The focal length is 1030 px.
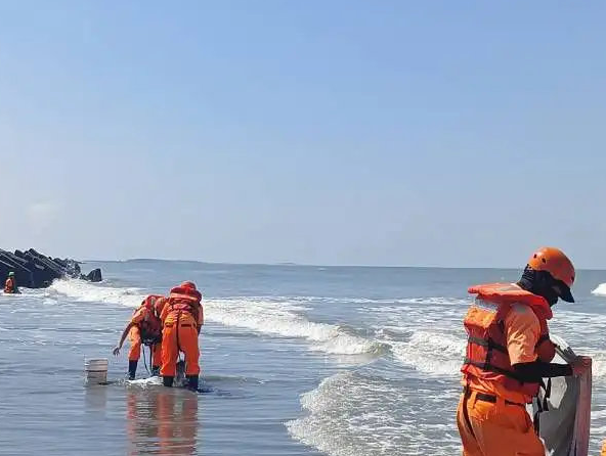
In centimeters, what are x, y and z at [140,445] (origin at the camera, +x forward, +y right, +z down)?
(959, -154, 207)

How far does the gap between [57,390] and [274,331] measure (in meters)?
13.9

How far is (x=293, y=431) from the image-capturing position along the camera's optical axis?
10.8 metres

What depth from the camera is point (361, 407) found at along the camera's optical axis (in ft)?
42.0

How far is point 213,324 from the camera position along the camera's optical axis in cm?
2934

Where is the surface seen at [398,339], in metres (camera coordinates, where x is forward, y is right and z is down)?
(24.61, 2.25, 2.69)

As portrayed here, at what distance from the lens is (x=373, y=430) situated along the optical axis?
36.3ft

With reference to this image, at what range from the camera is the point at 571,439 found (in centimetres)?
622

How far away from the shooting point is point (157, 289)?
203 ft

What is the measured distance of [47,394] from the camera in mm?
12985

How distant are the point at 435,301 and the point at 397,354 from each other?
31.8m

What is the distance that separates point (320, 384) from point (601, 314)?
27.0 m

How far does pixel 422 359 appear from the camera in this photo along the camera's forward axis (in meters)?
19.7

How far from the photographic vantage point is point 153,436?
10.1 m

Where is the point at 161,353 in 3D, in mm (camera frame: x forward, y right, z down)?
(13919, -1942, 1724)

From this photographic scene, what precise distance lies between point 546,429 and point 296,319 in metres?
24.3

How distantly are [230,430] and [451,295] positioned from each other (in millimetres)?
51904
